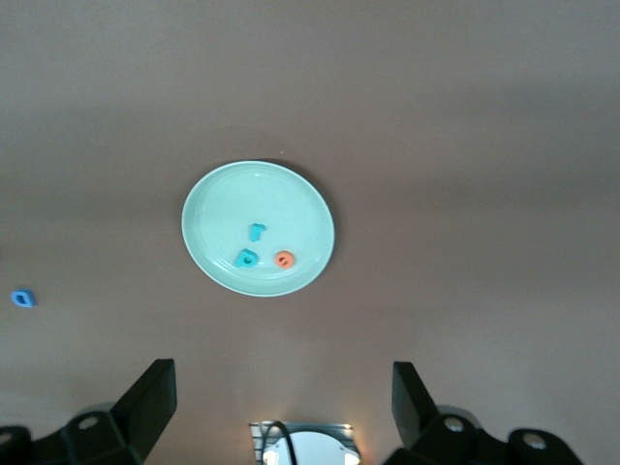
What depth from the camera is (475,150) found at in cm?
44.1

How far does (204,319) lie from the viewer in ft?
1.95

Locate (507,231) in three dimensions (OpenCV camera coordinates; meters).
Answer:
(0.253, -0.004, 0.485)

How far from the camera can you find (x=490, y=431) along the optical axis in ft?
2.20

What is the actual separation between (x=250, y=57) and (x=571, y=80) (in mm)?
348

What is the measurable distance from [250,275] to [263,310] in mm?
73

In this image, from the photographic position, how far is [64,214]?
0.52 metres

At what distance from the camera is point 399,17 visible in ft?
1.26

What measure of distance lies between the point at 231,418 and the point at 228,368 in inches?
5.24

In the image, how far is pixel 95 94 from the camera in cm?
44.0

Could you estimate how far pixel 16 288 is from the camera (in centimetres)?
59.0

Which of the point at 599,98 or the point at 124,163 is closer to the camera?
the point at 599,98

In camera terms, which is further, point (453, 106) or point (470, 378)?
point (470, 378)

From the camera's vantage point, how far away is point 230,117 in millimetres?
443

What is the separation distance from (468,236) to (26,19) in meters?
0.58

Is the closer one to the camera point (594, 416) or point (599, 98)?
point (599, 98)

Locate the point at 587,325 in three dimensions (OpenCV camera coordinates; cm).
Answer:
(40.2, 13.3, 54.2)
